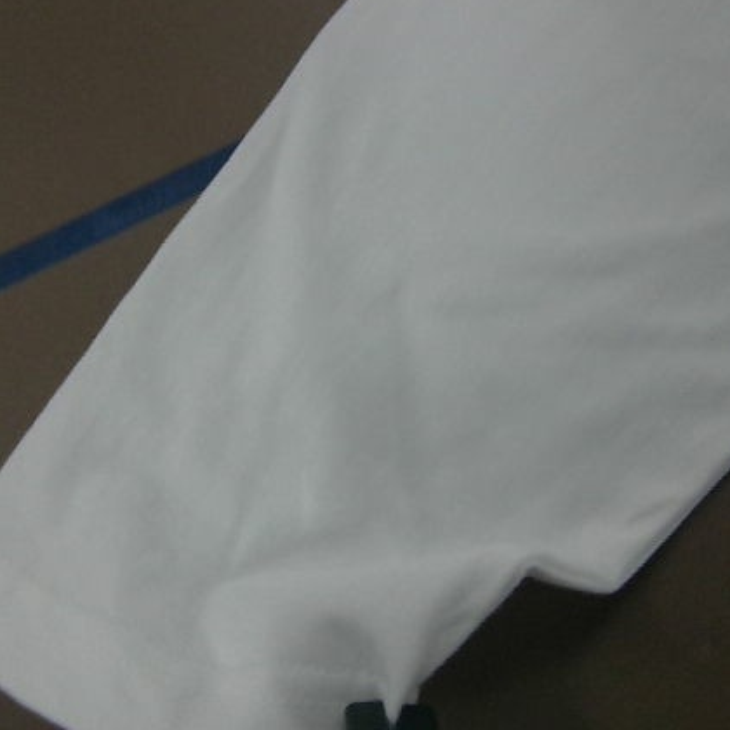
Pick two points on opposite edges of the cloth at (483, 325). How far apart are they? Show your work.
Real size ≈ 14.6 cm
Opposite edges: (242, 144), (705, 491)
Size in pixels = √((705 - 242)² + (491 - 144)²) = 579 px
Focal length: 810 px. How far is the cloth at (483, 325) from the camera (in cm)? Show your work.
Distance = focal length × real size / size in pixels = 810 × 14.6 / 579 = 20.4 cm
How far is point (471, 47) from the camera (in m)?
0.226
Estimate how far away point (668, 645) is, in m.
0.173
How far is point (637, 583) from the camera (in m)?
0.178
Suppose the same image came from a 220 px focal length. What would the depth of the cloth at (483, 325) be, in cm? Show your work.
Distance = focal length × real size / size in pixels = 220 × 14.6 / 579 = 5.5 cm
